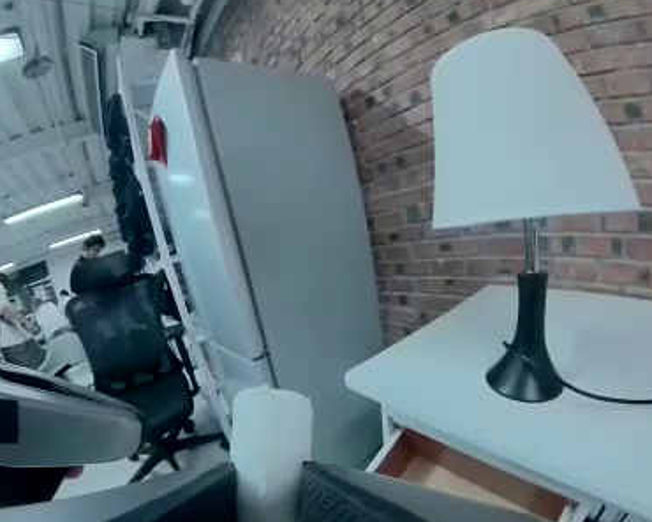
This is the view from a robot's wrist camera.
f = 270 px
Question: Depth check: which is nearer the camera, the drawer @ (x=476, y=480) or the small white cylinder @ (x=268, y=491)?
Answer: The small white cylinder

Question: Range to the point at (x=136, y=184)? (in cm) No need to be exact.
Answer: 97 cm

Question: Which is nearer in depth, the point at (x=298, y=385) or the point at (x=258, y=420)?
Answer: The point at (x=258, y=420)

